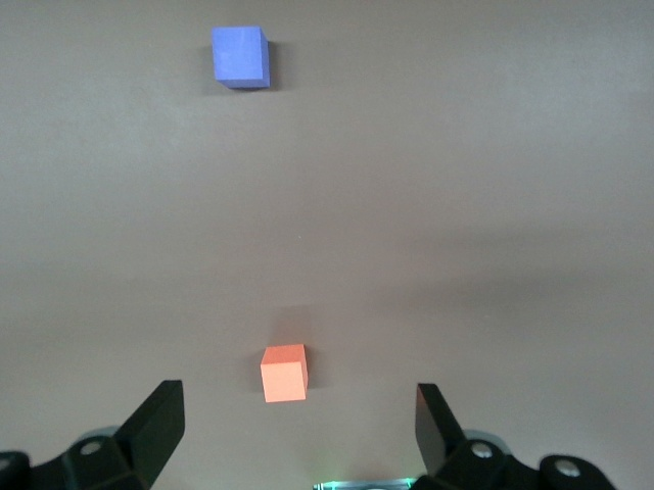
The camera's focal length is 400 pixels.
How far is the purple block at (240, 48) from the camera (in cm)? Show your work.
Actual size ≈ 7.6 cm
Opposite edges: (240, 27), (241, 89)
Size in the image = √((241 - 240)² + (89 - 27)²) = 62 px
Depth = focal length × actual size / size in the image = 400 × 7.6 / 62 = 49.0 cm
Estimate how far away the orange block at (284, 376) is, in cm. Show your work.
Actual size ≈ 8.4 cm
Opposite edges: (281, 345), (287, 401)
Size in the image = √((287 - 281)² + (401 - 345)²) = 56 px
Depth = focal length × actual size / size in the image = 400 × 8.4 / 56 = 60.0 cm
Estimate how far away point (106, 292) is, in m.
0.61
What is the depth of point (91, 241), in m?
0.59
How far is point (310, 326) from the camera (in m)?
0.63
